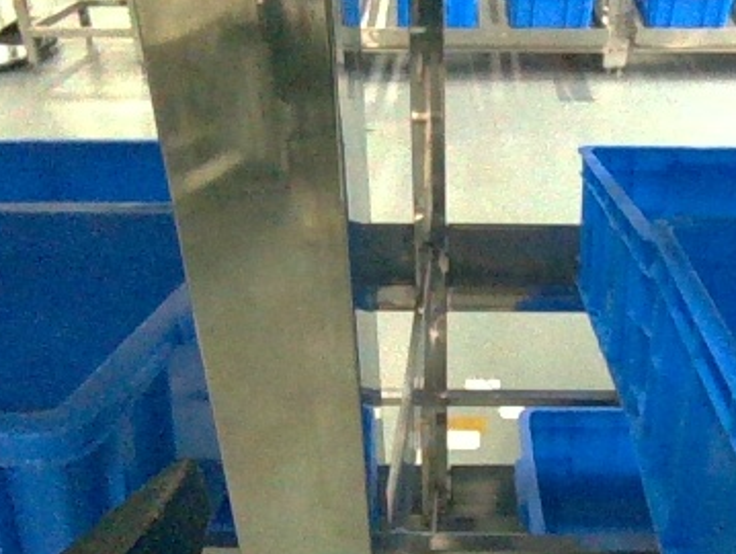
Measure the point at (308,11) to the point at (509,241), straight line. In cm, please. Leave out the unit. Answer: 86.3
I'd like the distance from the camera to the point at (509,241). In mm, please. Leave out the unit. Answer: 1001
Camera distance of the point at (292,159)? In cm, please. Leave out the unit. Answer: 17.4
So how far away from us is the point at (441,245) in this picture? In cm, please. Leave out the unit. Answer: 99.6
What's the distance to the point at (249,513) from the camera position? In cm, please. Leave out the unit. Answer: 22.7
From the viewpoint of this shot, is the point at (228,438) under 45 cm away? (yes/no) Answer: Yes.
